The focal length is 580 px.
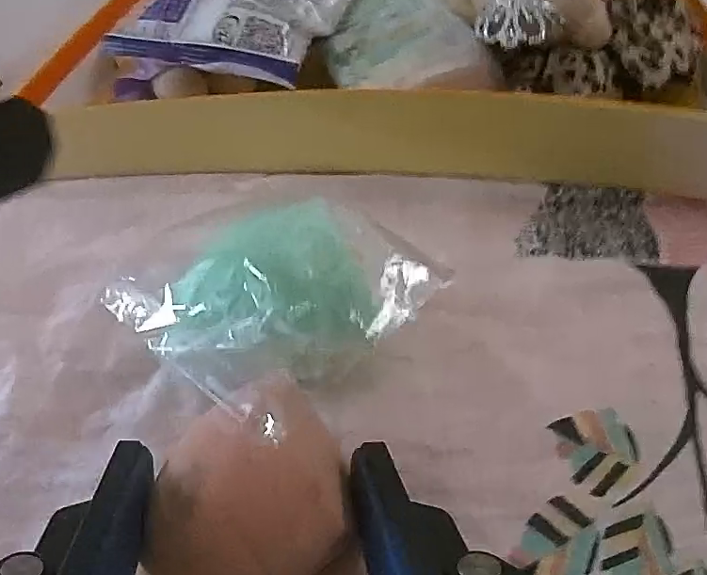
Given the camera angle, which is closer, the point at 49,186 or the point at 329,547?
the point at 329,547

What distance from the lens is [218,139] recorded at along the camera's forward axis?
17.8cm

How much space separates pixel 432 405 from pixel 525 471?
28 mm

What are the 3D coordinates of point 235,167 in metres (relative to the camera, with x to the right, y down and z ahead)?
(-0.038, -0.040, 0.187)

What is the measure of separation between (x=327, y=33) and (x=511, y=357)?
12.6cm

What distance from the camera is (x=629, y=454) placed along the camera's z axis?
125mm

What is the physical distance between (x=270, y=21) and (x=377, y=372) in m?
0.114

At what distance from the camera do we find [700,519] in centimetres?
11.2

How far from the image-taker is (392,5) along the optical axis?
19.6cm

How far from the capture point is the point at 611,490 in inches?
4.72

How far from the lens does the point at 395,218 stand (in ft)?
0.585

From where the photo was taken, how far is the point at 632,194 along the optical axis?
17.6cm

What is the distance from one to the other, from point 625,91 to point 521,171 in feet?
0.180

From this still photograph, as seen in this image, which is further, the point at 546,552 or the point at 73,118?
the point at 73,118

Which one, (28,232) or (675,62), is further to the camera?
(28,232)

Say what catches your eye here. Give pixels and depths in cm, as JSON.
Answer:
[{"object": "bed", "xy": [4, 378], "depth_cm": 15.1}]

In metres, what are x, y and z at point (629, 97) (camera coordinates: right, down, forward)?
(0.097, -0.064, 0.176)

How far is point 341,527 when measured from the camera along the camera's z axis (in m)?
0.103
